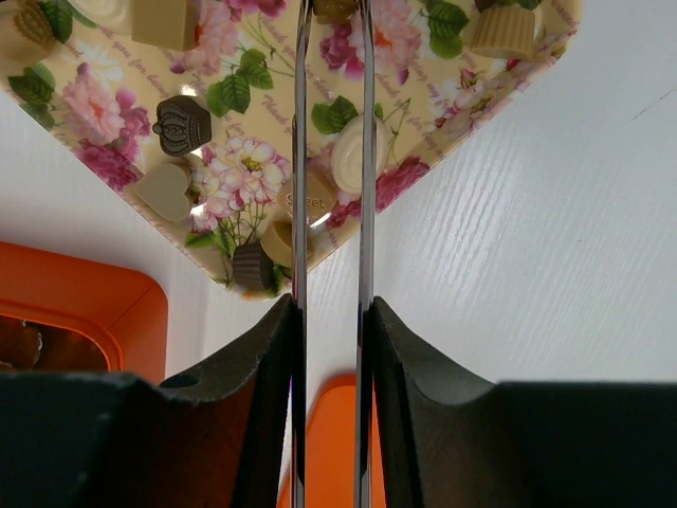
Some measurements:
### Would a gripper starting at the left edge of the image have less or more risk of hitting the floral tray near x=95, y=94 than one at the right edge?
more

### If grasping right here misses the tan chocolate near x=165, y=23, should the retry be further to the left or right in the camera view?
left

